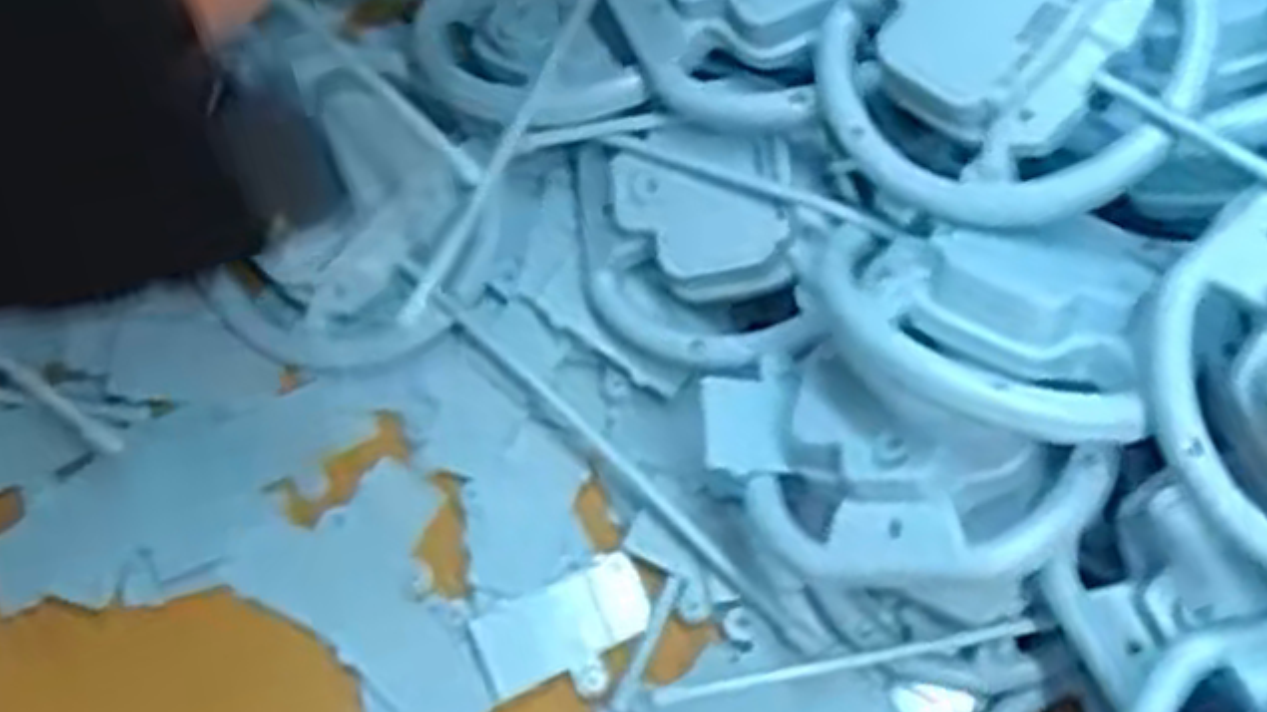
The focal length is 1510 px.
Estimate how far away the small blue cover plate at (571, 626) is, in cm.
44.7
